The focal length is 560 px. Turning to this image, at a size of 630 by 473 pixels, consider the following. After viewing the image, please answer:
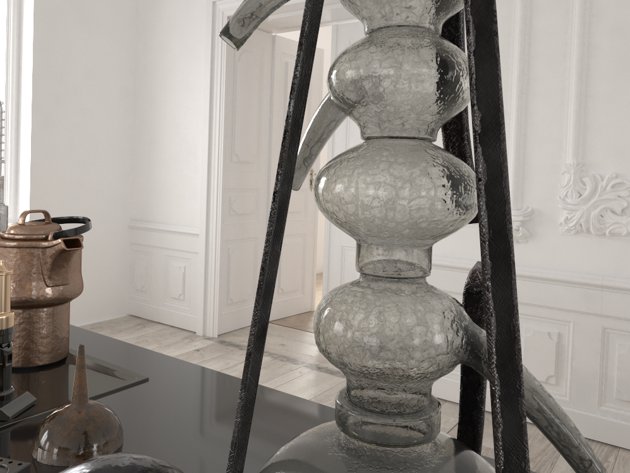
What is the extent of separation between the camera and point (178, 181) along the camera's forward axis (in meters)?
4.44

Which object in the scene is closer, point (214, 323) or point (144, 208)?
point (214, 323)

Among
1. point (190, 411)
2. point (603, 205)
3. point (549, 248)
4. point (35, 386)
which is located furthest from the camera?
point (549, 248)

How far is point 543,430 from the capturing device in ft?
1.10

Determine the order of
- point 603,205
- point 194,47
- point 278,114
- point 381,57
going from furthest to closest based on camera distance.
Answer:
point 278,114 > point 194,47 > point 603,205 > point 381,57

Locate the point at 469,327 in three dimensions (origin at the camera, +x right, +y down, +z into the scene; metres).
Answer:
(0.09, 0.05, 0.34)

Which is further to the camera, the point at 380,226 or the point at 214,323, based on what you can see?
the point at 214,323

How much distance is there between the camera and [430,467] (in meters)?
0.35

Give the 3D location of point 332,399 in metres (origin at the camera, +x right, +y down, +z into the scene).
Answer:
(0.10, 0.91, 3.22)

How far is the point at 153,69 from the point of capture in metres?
4.54

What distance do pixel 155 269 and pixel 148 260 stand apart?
119 millimetres

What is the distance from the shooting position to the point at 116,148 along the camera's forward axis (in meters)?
4.60

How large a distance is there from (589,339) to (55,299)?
8.47 ft

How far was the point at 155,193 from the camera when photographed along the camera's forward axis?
15.1 feet

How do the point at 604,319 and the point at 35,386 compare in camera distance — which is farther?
the point at 604,319

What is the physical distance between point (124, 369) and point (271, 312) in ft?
12.5

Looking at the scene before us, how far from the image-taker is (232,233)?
438 cm

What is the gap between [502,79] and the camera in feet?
9.66

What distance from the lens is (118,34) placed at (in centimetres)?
449

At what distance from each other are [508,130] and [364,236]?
2850 mm

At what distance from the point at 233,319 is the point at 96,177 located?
1.59 metres

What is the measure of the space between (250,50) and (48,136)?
5.45 feet

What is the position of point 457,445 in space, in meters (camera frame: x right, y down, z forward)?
(0.10, 0.14, 0.39)
